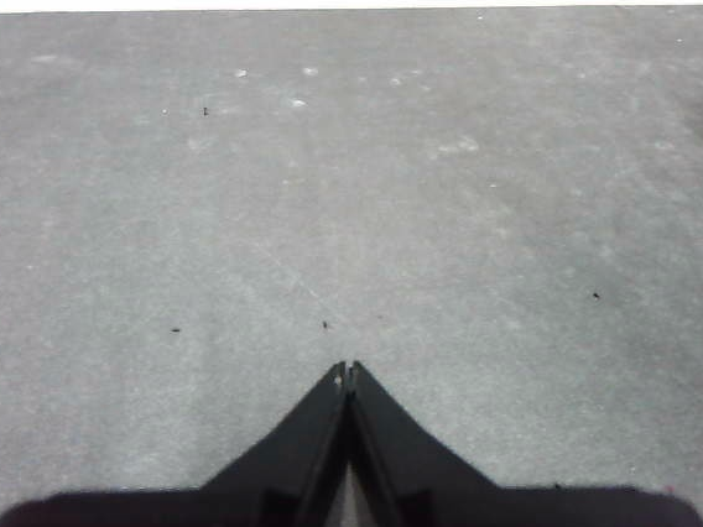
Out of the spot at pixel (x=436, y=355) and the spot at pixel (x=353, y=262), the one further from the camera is the spot at pixel (x=353, y=262).
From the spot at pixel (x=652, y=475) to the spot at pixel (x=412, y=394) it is 98 mm.
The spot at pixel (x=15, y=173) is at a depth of 375 mm.
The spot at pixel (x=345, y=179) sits 387 mm from the camera.
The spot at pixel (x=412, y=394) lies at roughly 248 mm from the camera.
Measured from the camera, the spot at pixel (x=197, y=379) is 250 mm away.
